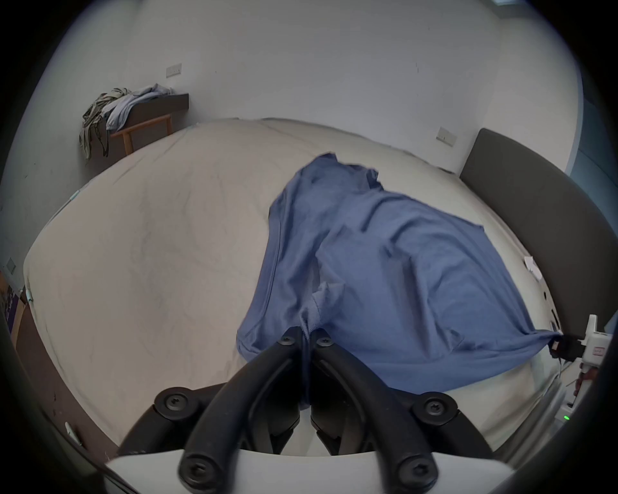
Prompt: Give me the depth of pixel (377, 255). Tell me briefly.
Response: I'd estimate 24.4 centimeters.

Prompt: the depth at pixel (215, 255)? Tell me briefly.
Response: I'd estimate 22.5 centimeters.

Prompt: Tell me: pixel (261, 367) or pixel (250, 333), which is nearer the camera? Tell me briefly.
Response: That would be pixel (261, 367).

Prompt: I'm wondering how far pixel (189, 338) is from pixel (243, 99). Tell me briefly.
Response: Roughly 144.7 centimeters in a straight line.

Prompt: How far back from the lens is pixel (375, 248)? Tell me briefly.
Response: The depth is 25.3 centimeters.

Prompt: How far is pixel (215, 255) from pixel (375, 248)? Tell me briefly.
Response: Somewhere around 22.3 centimeters.

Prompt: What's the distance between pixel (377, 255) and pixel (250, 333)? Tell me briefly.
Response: It's about 18.7 centimeters.

